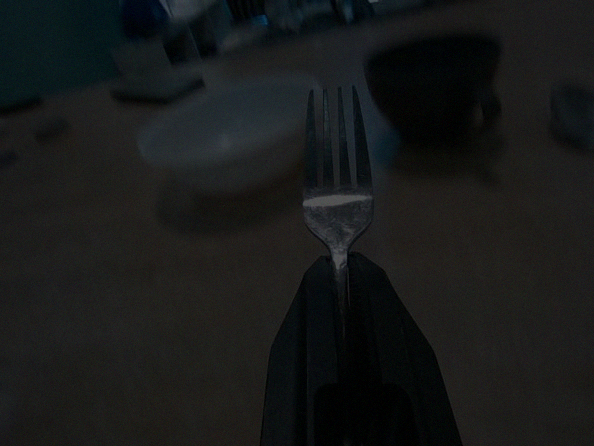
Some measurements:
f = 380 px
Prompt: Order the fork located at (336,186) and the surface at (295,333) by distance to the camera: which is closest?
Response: The surface at (295,333) is closer.

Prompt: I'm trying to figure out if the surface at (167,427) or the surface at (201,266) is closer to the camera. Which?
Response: The surface at (167,427) is closer to the camera.

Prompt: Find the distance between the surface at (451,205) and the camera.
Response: 199 mm, roughly.

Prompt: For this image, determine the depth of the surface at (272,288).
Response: Its depth is about 177 mm.

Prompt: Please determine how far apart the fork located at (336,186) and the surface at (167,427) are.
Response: It comes to 109 mm.

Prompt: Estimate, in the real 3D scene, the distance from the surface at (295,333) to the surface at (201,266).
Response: About 145 mm.

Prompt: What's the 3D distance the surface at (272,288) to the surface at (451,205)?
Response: About 102 mm.

